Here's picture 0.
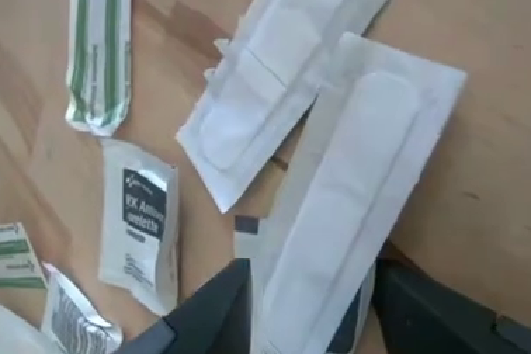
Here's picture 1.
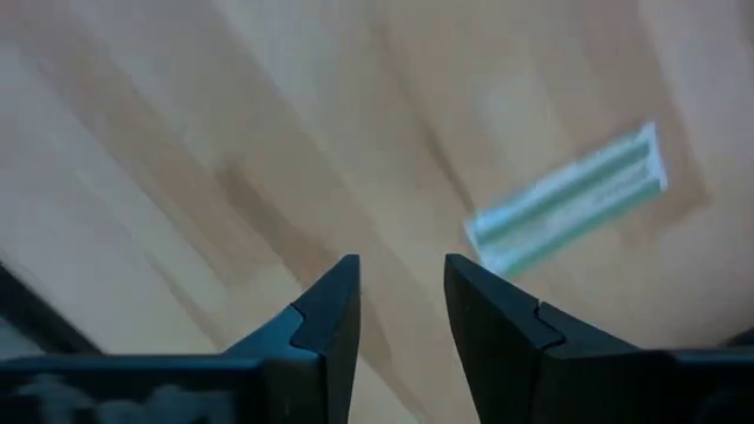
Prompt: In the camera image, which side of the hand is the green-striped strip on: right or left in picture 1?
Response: Right.

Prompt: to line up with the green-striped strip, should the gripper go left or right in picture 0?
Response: Left.

